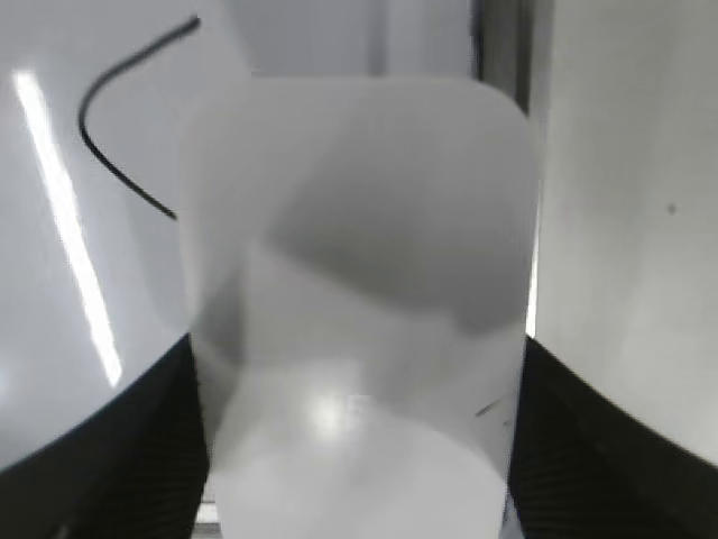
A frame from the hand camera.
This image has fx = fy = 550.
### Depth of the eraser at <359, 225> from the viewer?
9.0 cm.

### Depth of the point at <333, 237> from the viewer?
9.0 cm.

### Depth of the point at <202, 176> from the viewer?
8.9 cm.

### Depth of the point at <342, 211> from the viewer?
8.9 cm.

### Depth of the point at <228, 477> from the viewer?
10.8 cm.

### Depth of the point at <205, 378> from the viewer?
10.3 cm.

